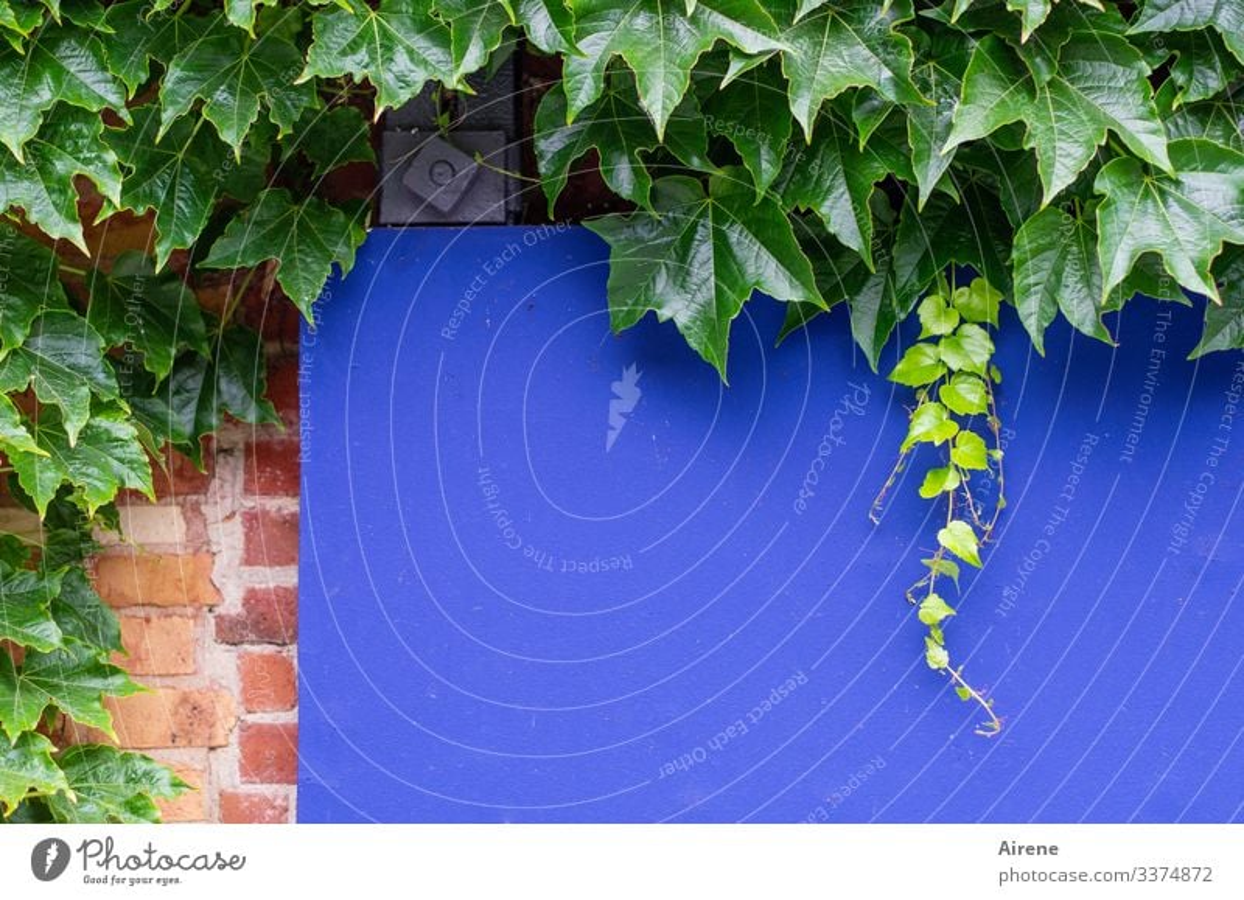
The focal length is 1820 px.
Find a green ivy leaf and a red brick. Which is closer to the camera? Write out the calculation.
Green ivy leaf: pixel (703, 258), depth ≈ 178.4 cm
Red brick: pixel (167, 720), depth ≈ 202.7 cm
Compare the depths: 178.4 < 202.7
Closer to the camera: green ivy leaf
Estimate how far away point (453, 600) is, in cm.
190.4
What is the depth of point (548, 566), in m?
1.892
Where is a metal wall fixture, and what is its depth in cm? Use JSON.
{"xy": [453, 156], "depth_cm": 186.0}
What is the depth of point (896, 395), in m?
1.848
